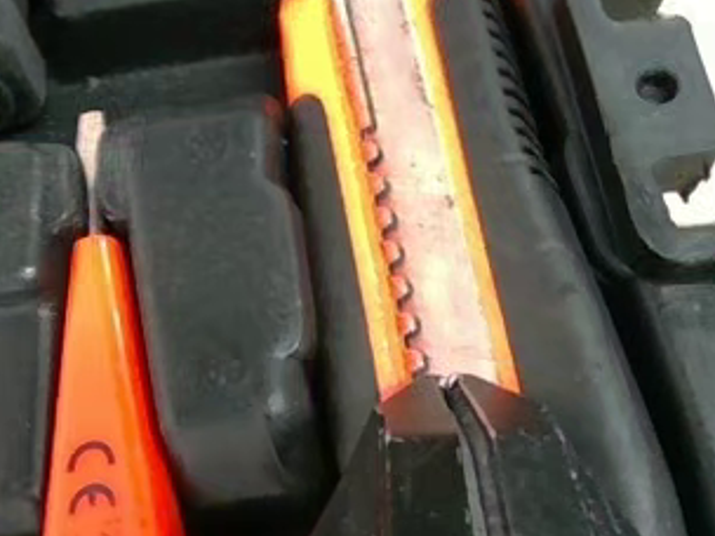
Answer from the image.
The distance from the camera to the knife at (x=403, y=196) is 4.5 inches.
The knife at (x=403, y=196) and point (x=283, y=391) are 1.1 inches apart.
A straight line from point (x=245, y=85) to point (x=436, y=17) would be 1.3 inches long.
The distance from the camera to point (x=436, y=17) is 4.7 inches.
